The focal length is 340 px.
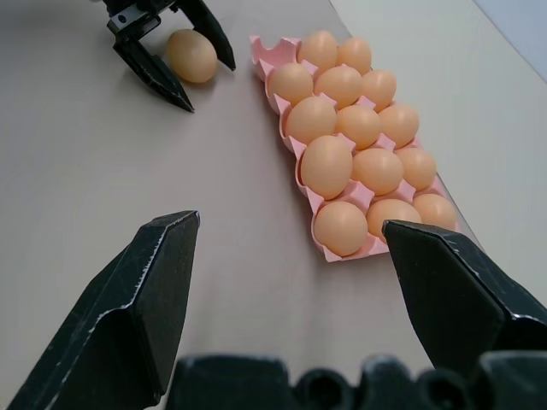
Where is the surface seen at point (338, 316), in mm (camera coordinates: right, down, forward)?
(49, 79, 236)

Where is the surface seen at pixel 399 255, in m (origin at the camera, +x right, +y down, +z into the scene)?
(0.037, 0.015, 0.095)

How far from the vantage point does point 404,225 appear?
0.091 m

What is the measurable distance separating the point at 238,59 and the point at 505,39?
0.543 meters

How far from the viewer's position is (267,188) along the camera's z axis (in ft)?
0.901

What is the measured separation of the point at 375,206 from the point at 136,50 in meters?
0.219

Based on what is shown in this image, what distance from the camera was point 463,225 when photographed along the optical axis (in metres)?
0.329

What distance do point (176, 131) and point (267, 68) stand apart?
0.100m

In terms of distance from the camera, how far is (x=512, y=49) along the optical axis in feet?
1.924

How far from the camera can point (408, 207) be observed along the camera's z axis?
0.258 meters

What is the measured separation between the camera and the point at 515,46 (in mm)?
589

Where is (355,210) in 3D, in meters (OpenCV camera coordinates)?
(0.061, 0.005, 0.239)

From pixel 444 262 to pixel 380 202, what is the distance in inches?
7.86

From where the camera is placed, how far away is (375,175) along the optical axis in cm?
26.5

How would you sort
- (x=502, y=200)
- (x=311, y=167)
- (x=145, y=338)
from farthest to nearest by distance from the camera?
(x=502, y=200)
(x=311, y=167)
(x=145, y=338)

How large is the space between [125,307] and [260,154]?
9.52 inches

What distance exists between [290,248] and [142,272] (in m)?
0.195

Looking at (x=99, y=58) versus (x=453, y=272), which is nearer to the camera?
(x=453, y=272)

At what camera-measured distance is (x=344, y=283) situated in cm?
25.3

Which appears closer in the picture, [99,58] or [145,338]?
[145,338]

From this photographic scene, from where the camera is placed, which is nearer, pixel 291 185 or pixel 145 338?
pixel 145 338

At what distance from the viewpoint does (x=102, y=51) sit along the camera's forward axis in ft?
0.934

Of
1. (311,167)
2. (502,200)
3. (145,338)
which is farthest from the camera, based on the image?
(502,200)
